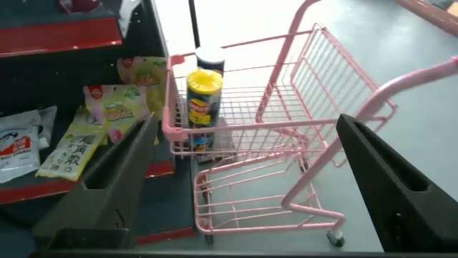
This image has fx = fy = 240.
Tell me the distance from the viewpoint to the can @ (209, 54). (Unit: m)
approx. 0.52 m
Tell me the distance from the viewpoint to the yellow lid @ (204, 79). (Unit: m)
approx. 0.44 m
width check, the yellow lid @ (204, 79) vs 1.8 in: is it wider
yes
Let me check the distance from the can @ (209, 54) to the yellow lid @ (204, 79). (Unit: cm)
approx. 10 cm
